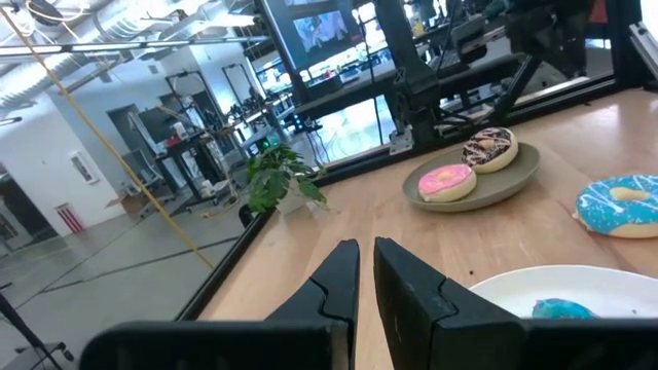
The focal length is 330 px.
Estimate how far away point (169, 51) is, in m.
4.479
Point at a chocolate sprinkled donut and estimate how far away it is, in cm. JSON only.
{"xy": [488, 148], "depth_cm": 48.5}
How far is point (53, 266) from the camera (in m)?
3.948
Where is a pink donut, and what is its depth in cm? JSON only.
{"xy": [447, 181], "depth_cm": 46.8}
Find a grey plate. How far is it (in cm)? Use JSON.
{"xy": [513, 180], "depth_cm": 44.6}
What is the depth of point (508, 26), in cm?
34.5
